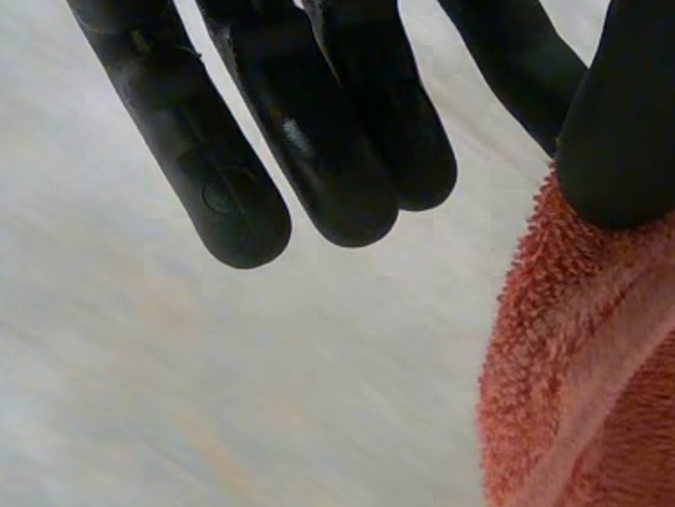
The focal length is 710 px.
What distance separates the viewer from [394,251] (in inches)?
23.07

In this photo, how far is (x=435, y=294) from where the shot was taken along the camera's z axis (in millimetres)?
566

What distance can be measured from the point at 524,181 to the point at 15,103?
1.649 ft

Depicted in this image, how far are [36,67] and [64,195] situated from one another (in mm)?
149

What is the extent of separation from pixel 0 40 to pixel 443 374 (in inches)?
22.41

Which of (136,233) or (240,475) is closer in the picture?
(240,475)

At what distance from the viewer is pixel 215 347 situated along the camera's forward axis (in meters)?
0.605

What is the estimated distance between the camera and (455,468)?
52.2cm

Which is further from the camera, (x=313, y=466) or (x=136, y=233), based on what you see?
(x=136, y=233)

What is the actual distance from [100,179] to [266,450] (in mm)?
299

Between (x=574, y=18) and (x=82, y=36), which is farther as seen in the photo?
(x=82, y=36)

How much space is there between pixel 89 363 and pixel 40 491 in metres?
0.108

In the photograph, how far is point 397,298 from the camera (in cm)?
57.4

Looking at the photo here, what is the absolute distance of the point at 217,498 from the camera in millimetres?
567

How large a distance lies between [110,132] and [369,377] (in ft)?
1.135

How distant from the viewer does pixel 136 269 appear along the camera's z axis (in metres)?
0.648

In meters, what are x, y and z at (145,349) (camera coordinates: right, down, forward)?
(-0.159, 0.081, 0.622)

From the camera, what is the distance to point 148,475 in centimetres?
58.9

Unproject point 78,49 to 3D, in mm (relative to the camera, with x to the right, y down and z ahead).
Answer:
(-253, -202, 739)

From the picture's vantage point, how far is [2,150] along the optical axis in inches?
28.55

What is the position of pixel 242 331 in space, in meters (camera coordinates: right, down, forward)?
(-0.077, 0.064, 0.603)
